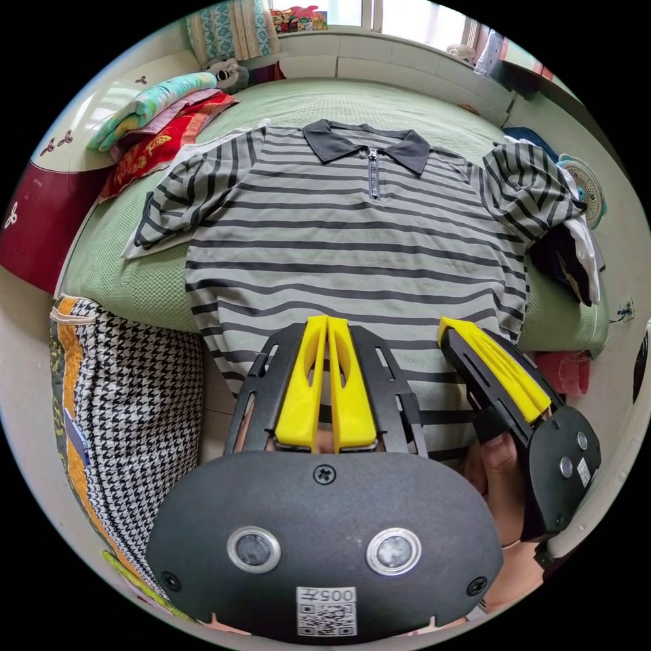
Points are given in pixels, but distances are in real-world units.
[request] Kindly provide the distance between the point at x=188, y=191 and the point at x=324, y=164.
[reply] 26.2 cm
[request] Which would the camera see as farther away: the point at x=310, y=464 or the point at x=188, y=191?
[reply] the point at x=188, y=191
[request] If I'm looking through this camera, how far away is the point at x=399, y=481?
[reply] 4.5 cm
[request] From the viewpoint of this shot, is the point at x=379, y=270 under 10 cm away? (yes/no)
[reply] no
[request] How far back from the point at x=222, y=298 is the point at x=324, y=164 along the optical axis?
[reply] 4.2 cm
